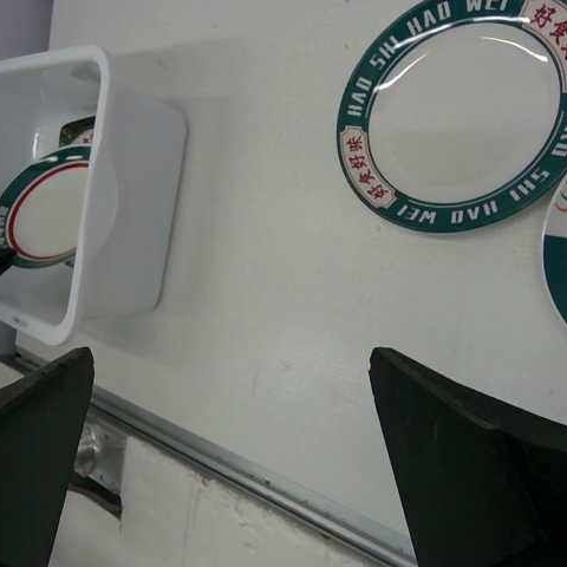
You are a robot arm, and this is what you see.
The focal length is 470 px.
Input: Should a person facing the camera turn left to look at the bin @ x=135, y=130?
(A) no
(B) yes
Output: A
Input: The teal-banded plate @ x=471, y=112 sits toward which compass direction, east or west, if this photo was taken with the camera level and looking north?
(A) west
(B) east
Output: B
